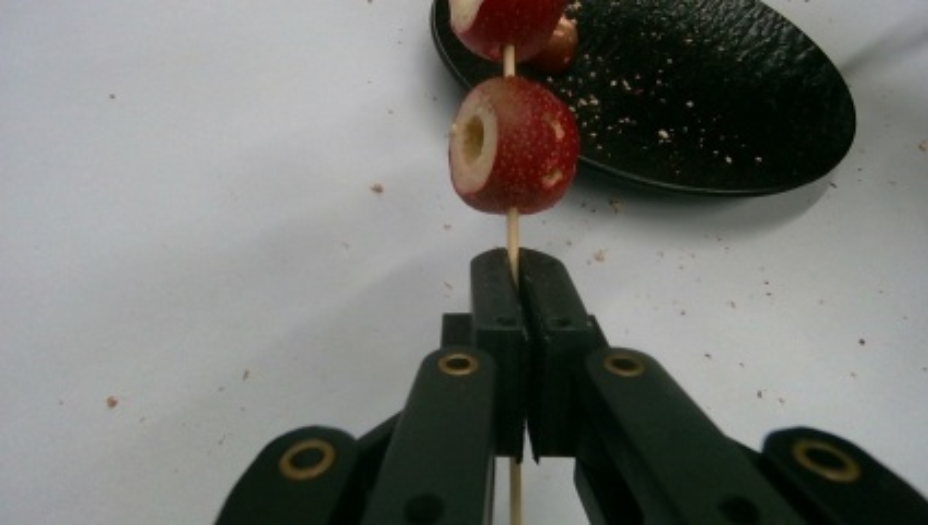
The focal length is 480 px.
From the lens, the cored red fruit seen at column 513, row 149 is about 9.0 centimetres away.
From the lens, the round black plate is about 23.9 centimetres away.
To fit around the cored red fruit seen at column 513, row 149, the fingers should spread 2.8 centimetres.
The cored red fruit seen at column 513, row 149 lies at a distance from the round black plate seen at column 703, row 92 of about 19.7 centimetres.
